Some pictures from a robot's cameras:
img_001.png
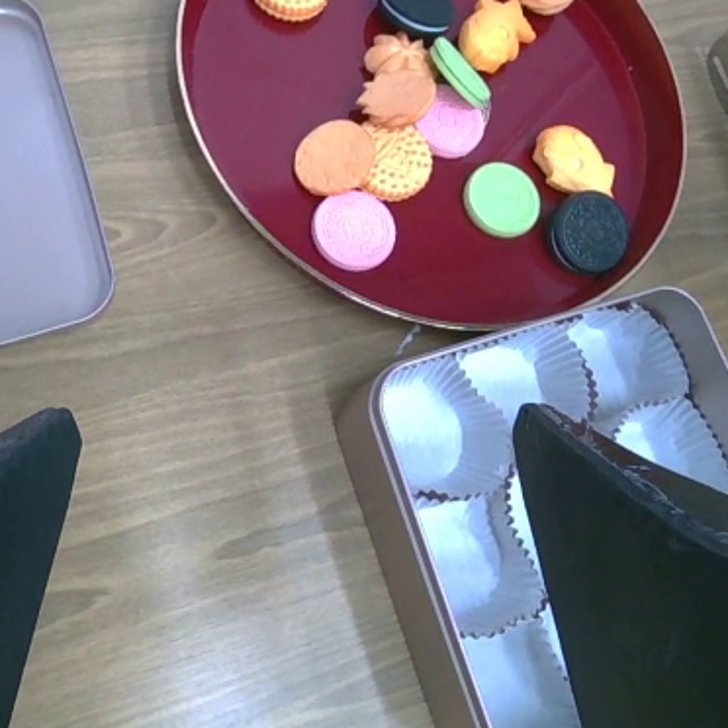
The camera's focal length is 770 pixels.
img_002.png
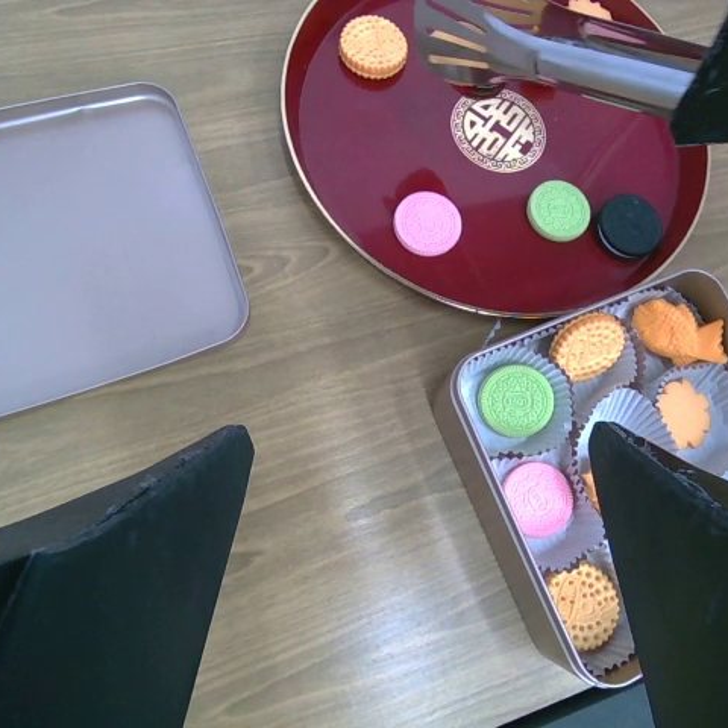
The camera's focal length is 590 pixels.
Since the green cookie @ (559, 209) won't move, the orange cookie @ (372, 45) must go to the right in the image to meet it.
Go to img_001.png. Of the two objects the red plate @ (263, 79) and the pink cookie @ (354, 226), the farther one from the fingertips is the red plate.
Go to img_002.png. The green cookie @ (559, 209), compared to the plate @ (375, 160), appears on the right side in the image.
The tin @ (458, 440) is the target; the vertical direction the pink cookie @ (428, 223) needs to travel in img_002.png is down.
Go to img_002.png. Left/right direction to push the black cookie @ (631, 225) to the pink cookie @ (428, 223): left.
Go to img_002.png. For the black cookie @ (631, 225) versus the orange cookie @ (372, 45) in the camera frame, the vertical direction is down.
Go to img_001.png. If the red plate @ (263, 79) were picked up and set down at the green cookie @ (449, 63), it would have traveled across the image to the right.
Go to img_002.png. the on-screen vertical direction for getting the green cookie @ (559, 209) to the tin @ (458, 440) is down
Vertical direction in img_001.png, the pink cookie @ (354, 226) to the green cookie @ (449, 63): up.
